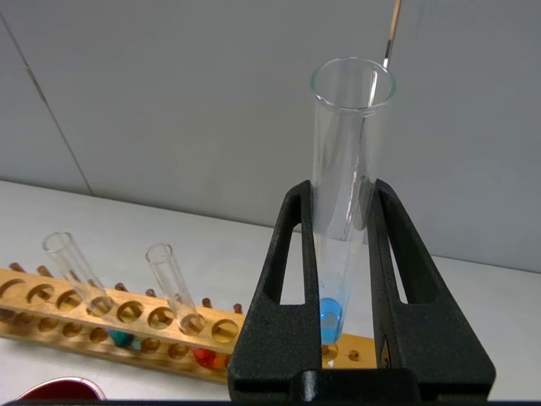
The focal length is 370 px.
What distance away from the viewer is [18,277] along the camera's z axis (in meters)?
0.374

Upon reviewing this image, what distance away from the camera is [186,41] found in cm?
37.1

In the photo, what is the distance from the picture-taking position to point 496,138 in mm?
345

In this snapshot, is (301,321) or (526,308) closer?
(301,321)

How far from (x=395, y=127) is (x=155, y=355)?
340mm

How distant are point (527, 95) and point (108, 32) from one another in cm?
41.0

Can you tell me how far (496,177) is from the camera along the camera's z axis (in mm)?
374

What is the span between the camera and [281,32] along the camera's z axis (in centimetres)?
33.7

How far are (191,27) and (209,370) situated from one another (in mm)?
336

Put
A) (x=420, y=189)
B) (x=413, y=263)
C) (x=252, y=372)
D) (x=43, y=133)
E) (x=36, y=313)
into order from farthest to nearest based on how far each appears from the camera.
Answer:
(x=43, y=133) > (x=420, y=189) > (x=36, y=313) > (x=413, y=263) > (x=252, y=372)

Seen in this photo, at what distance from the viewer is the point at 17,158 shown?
1.901ft

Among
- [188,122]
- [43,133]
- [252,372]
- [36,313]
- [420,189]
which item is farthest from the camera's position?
[43,133]

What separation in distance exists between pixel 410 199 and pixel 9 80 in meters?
0.502

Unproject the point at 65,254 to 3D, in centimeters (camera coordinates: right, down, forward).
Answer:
(-14.5, 3.7, 27.8)

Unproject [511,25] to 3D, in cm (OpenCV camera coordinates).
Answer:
(19.5, -14.4, 27.7)

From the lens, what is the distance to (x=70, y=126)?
502mm

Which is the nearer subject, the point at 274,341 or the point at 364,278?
the point at 274,341

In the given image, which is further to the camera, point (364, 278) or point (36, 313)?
point (364, 278)

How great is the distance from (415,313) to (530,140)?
34.5 cm

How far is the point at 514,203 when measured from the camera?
15.36 inches

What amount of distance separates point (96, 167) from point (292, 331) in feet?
1.732

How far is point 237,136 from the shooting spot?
0.436m

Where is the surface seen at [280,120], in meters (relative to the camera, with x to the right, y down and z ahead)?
(0.013, -0.090, 0.404)
